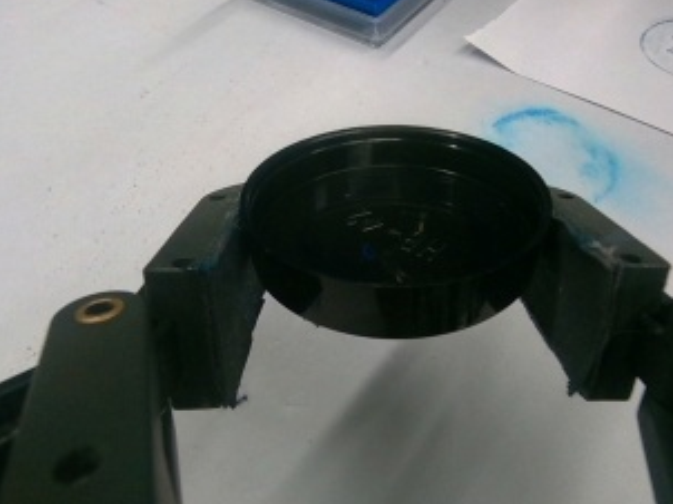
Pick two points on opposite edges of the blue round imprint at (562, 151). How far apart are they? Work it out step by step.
Actual size ~ 4.7 cm
Edges: (514, 112), (611, 191)
Size in the image = sqrt((611 - 514)**2 + (191 - 112)**2) = 125 px
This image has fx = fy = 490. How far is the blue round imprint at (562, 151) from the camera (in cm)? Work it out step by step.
Distance = focal length * actual size / size in the image = 490 * 4.7 / 125 = 18.4 cm
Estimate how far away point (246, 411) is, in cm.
13.2
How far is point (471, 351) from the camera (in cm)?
13.6
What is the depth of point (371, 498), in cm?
11.8
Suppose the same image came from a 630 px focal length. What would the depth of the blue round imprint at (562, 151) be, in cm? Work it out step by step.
Distance = focal length * actual size / size in the image = 630 * 4.7 / 125 = 23.7 cm
